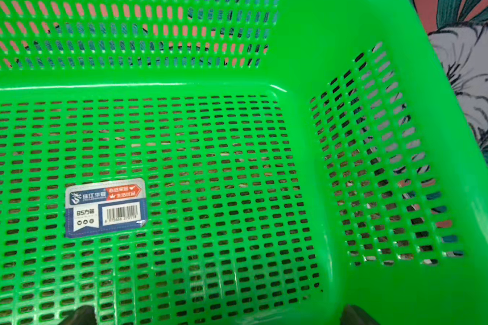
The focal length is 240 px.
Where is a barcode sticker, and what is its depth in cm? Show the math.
Position in the image: (104, 207)
Edges: (101, 182), (108, 232)
Apparent span = √((108 - 101)² + (232 - 182)²) = 50 px
Physical span ≈ 4.0 cm
Depth = focal length · physical span / apparent span = 240 · 4.0 / 50 = 19.2 cm
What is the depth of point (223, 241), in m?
0.217
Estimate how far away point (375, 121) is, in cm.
18.0
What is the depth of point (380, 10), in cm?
16.4
